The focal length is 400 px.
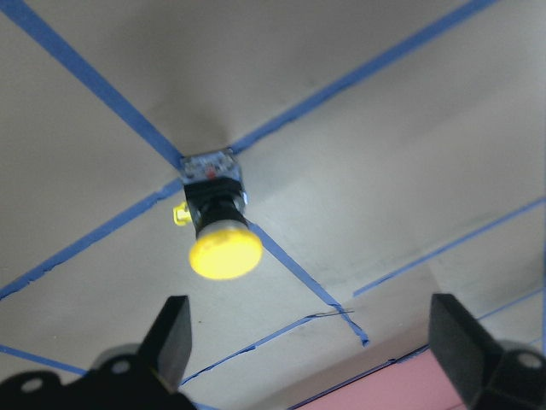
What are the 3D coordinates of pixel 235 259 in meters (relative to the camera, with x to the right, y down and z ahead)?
(-0.023, 0.029, 0.204)

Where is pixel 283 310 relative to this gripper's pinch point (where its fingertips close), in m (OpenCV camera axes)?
(-0.008, 0.071, 0.248)

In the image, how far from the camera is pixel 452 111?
0.895 feet

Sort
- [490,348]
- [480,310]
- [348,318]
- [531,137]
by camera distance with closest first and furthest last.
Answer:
[490,348] < [531,137] < [348,318] < [480,310]

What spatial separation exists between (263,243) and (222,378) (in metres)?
0.25

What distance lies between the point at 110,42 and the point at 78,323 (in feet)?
0.81

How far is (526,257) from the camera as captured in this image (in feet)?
1.53

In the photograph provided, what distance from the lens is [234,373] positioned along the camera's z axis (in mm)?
485

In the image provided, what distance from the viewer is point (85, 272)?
29.5cm

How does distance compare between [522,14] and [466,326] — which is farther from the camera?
[522,14]

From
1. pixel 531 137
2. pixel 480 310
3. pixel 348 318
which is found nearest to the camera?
pixel 531 137

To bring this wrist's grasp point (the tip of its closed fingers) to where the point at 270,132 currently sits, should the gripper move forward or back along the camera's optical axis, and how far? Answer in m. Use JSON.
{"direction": "forward", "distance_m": 0.088}

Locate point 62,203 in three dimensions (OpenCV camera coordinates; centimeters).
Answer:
(-13.4, 0.0, 24.6)

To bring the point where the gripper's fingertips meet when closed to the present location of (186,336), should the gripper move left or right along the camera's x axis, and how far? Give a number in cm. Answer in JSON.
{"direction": "left", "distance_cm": 4.4}

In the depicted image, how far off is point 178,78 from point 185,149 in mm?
47

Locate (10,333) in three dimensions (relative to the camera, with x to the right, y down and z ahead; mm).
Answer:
(-219, 106, 322)

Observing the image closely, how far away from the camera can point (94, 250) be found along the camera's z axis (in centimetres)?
28.1

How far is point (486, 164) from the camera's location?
0.32m

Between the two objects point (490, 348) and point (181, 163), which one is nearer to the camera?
point (490, 348)

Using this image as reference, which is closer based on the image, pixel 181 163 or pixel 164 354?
pixel 164 354

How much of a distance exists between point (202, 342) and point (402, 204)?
244 mm

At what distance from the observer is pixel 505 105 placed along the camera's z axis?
28.1 centimetres

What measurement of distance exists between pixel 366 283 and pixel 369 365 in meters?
0.24

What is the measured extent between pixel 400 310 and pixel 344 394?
0.21 metres

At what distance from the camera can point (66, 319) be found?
0.33 metres

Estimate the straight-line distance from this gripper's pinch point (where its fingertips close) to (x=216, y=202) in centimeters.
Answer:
8.8

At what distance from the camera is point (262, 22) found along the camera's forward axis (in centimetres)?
19.8
